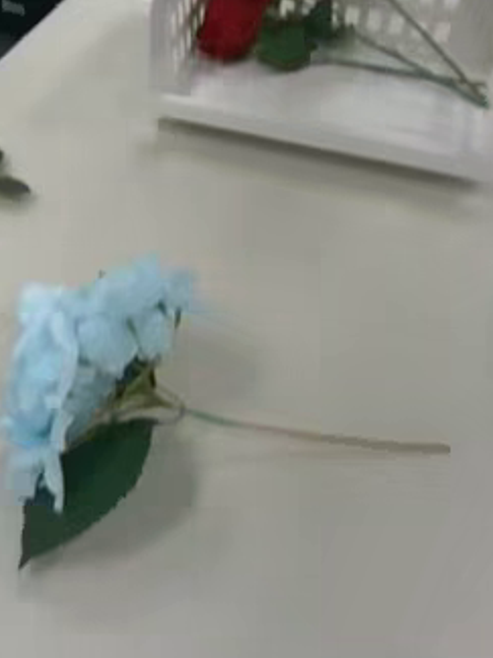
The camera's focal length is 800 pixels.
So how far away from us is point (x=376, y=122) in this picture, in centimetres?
I'd say 79.5 cm.
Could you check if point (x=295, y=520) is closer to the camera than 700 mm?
Yes
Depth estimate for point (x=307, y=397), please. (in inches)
It's about 22.1 in away.
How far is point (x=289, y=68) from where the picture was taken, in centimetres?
It's about 83.6 cm away.
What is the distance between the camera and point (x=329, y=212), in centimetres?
70.0 cm, roughly.
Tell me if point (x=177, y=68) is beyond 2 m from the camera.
No
